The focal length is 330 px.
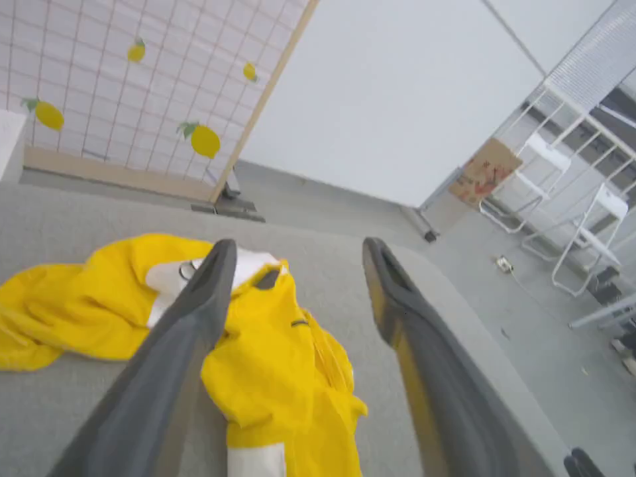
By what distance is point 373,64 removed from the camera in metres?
1.070

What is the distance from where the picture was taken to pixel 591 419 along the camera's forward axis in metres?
1.540

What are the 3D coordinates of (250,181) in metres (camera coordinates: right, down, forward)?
(-0.258, -0.218, 1.207)

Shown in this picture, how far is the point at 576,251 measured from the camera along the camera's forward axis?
2.900 meters

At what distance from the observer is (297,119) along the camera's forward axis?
110.6 cm

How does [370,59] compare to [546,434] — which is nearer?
[546,434]

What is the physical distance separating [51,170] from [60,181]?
0.104 ft

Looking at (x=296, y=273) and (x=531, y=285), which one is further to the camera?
(x=531, y=285)

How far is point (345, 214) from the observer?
4.970ft

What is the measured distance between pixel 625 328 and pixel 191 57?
327.2 centimetres

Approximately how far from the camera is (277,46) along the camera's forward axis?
706 millimetres

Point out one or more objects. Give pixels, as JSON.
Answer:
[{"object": "T-shirt", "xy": [82, 304]}]

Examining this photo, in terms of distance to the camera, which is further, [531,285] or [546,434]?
[531,285]

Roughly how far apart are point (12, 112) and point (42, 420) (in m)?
0.712

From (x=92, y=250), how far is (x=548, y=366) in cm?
200.4

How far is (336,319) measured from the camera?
379 mm

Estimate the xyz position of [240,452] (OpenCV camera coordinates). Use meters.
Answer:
(-0.049, 0.136, 0.203)

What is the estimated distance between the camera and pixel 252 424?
211 millimetres
